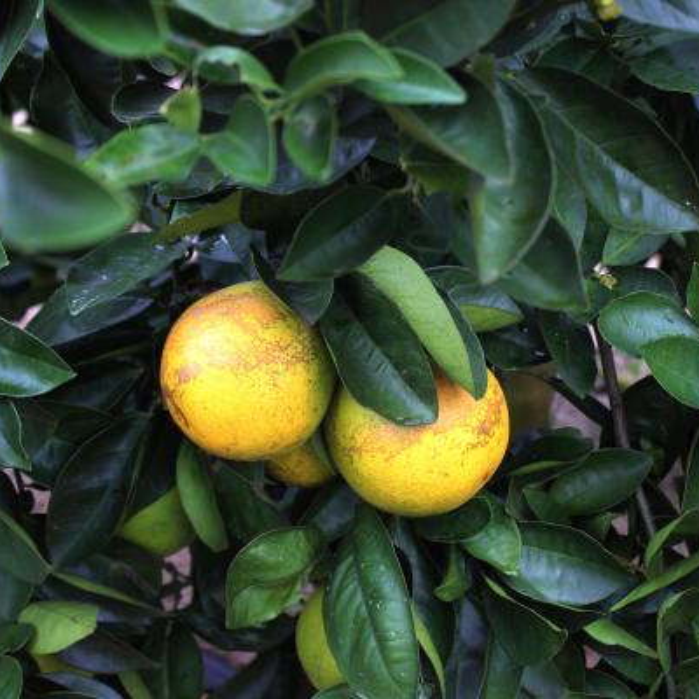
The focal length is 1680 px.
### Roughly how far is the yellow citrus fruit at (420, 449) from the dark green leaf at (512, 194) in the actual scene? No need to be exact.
That's roughly 0.20 m.

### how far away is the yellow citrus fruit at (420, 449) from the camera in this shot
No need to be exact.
That's 0.77 m.

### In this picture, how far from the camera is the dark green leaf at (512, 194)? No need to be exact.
0.60 m or so.

